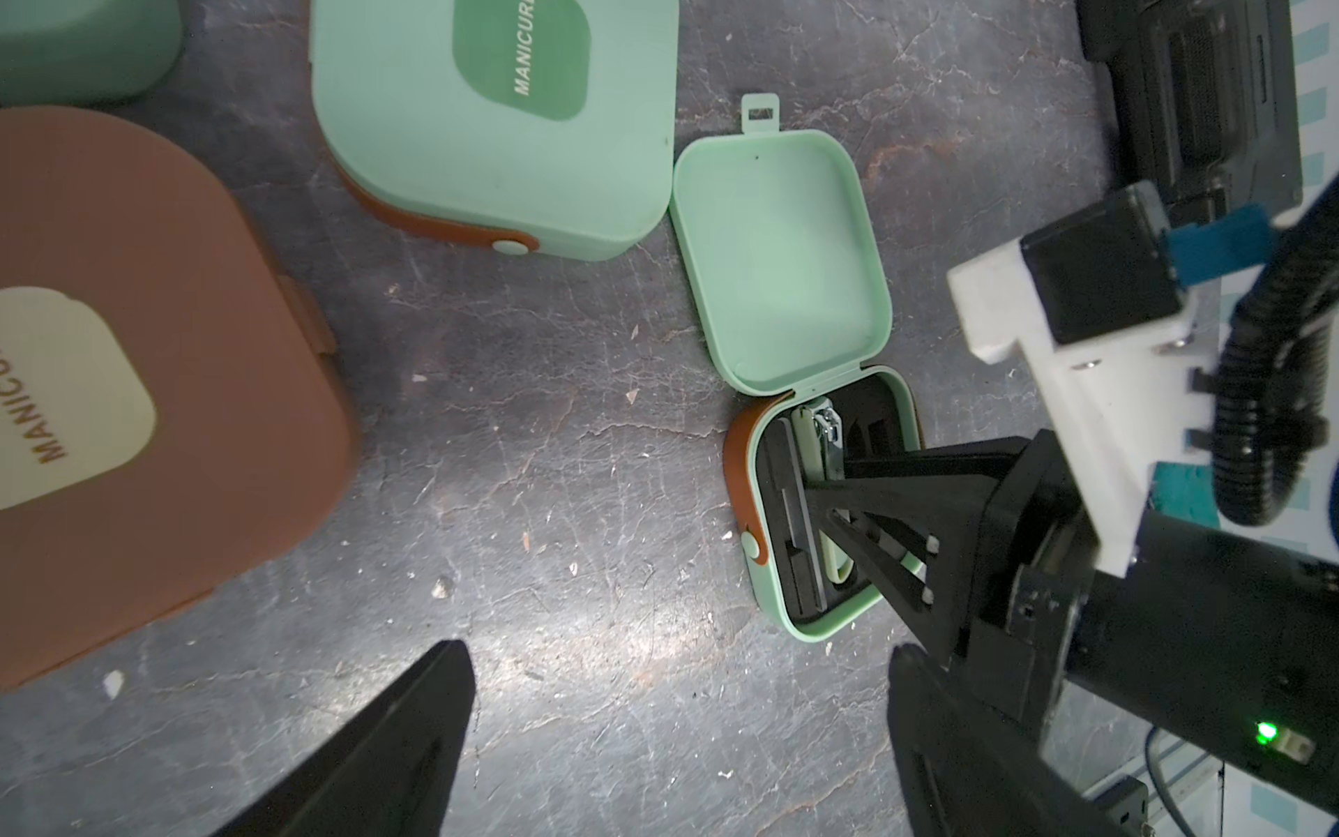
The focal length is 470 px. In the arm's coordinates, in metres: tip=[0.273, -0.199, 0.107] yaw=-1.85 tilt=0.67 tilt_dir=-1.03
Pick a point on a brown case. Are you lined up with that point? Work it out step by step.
Brown case: pixel (145, 405)
Going straight down, the gripper lands at: (558, 548)
Gap right in the picture ≈ -0.102 m
Gap up in the picture ≈ 0.051 m
Picture right, in the arm's axes = (cos(yaw), sin(yaw)) = (cos(-1.85), sin(-1.85)) = (-0.276, -0.961)
Picture up, in the arm's axes = (-sin(yaw), cos(yaw)) = (0.961, -0.276)
Move = gap right × picture right + gap up × picture up = -0.102 × (-0.276, -0.961) + 0.051 × (0.961, -0.276) = (0.077, 0.084) m
Goal = tip + move = (0.273, -0.199) + (0.077, 0.084) = (0.350, -0.115) m
Length of the move = √(0.077² + 0.084²) = 0.114 m
Lined up (within 0.02 m)? 0.114 ≥ 0.02, so no
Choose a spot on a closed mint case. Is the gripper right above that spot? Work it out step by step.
Closed mint case: pixel (492, 131)
Going straight down, the gripper lands at: (558, 548)
Gap right in the picture ≈ -0.026 m
Gap up in the picture ≈ 0.129 m
Picture right, in the arm's axes = (cos(yaw), sin(yaw)) = (cos(-1.85), sin(-1.85)) = (-0.276, -0.961)
Picture up, in the arm's axes = (-sin(yaw), cos(yaw)) = (0.961, -0.276)
Move = gap right × picture right + gap up × picture up = -0.026 × (-0.276, -0.961) + 0.129 × (0.961, -0.276) = (0.131, -0.011) m
Goal = tip + move = (0.273, -0.199) + (0.131, -0.011) = (0.404, -0.210) m
Length of the move = √(0.131² + (-0.011)²) = 0.131 m
Lined up (within 0.02 m)? 0.131 ≥ 0.02, so no
